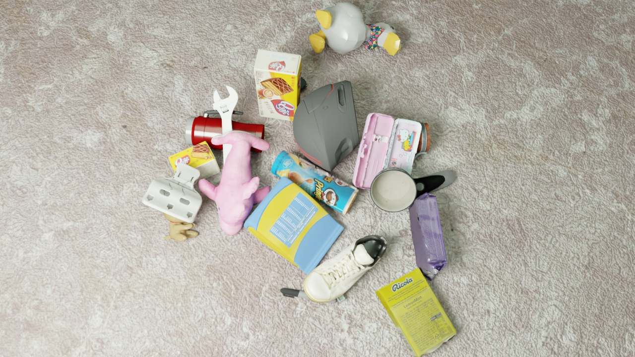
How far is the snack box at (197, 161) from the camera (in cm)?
118.8
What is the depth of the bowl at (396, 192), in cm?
115.9
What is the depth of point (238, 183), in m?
1.066
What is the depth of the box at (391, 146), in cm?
119.8
